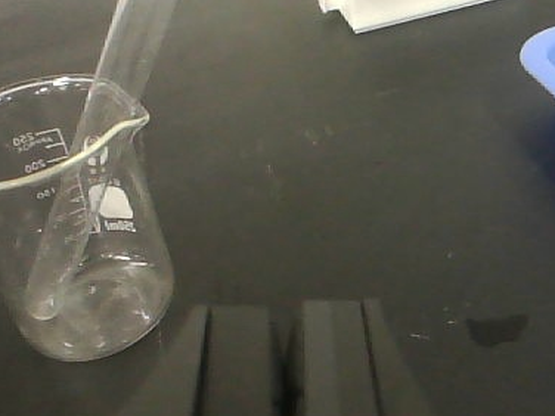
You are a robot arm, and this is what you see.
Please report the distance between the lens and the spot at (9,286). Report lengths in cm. 28.8 cm
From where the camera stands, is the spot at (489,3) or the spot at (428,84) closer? the spot at (428,84)
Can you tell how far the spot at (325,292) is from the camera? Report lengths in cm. 31.7 cm
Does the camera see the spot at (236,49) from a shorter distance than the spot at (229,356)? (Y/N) N
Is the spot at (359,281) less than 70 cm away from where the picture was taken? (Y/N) Y
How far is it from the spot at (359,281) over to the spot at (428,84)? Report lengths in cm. 16.9 cm
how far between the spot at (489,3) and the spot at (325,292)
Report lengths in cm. 29.3 cm
